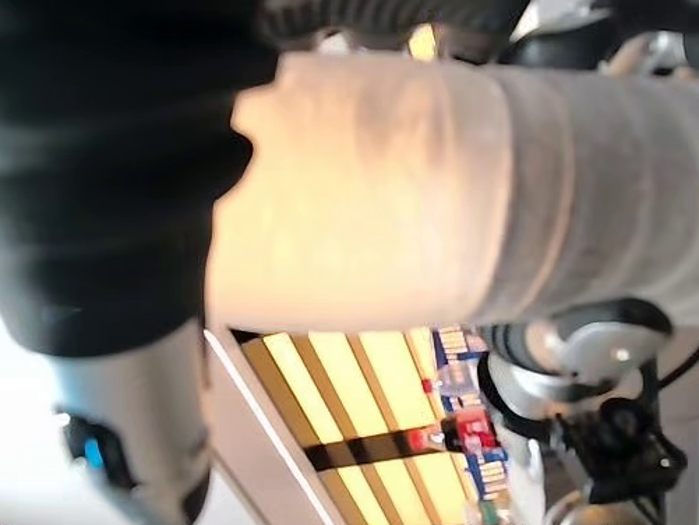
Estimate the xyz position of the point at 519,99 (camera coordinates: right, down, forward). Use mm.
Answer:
(41, -39, 113)

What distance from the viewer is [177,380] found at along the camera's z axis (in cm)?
7.0

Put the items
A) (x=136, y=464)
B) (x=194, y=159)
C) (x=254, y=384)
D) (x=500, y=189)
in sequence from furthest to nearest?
1. (x=254, y=384)
2. (x=500, y=189)
3. (x=136, y=464)
4. (x=194, y=159)

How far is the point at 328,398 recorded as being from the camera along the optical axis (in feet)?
3.314

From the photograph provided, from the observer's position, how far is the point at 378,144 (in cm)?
11.1

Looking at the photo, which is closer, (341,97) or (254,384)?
(341,97)

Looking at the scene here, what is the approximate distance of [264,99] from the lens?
111mm

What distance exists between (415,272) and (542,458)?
20.5 cm

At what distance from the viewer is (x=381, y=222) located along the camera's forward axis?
0.374ft

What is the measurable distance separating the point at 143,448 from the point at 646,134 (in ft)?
0.438

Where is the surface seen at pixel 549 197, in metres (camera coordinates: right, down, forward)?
(0.048, -0.015, 0.112)

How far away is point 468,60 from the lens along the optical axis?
0.125 m

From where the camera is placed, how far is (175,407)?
7.4cm

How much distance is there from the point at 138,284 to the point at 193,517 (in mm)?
72

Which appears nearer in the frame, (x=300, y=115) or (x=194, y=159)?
(x=194, y=159)

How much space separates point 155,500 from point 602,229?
4.81 inches

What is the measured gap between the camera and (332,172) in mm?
112

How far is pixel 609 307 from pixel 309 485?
1012 millimetres

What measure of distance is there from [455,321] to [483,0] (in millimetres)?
83

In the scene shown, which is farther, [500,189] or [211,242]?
[500,189]

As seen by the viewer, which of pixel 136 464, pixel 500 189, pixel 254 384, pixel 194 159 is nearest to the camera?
pixel 194 159

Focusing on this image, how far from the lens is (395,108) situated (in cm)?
11.2

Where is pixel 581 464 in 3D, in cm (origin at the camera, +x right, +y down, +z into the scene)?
(12.1, 10.6, 24.0)
